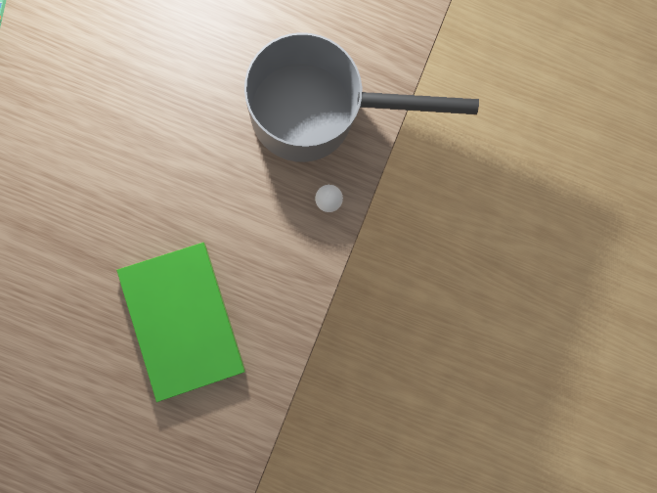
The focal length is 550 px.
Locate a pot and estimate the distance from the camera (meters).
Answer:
(318, 97), 0.892 meters

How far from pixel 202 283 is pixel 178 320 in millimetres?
65

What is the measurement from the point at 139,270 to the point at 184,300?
0.266 feet

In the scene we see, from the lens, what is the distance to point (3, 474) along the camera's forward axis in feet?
2.601

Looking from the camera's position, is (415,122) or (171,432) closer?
(171,432)

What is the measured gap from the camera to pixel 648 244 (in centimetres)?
155.8

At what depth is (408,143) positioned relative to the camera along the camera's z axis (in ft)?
5.038

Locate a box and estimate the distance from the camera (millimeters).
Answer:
(181, 321), 817 millimeters

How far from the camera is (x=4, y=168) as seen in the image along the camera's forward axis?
0.843 metres

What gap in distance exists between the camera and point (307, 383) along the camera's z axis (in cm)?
143.9

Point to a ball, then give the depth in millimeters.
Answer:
(328,198), 835 millimeters

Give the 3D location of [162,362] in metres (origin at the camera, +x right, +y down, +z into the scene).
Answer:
(-0.244, 0.170, 0.808)

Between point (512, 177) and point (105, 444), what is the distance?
48.12 inches

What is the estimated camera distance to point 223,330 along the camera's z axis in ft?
2.690

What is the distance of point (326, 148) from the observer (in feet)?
2.714

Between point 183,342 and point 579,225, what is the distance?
118.9 centimetres

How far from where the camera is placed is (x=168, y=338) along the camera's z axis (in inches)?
31.98

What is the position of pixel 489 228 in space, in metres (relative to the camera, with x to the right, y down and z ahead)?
(0.442, -0.050, 1.526)

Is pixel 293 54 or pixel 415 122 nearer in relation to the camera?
pixel 293 54
